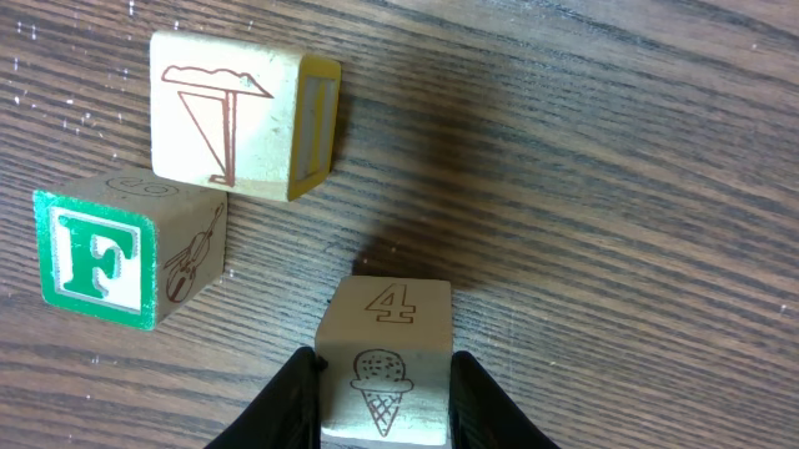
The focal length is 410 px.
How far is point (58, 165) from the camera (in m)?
0.121
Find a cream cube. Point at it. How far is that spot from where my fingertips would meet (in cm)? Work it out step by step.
Where the fingertips would meet: at (395, 371), depth: about 9.5 cm
Cream cube: at (383, 334), depth: about 8.8 cm
Forward = object depth - fingertip depth = 8.8 - 9.5 = -0.7 cm
Right of the fingertips: about -0.2 cm
Down from the fingertips: about -1.0 cm
Total distance = sqrt(forward^2 + right^2 + down^2) = sqrt((-0.7)^2 + (-0.2)^2 + (-1.0)^2) = 1.2 cm
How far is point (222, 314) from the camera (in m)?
0.129
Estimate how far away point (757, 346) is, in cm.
10.9
